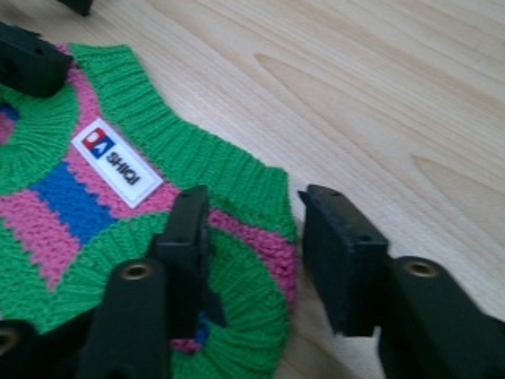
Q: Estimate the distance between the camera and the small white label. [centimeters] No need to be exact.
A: about 11 centimetres
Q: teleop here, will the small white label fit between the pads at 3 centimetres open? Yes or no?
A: yes
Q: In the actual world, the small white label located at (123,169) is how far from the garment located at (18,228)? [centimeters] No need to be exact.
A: about 3 centimetres
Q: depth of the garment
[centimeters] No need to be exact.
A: about 10 centimetres
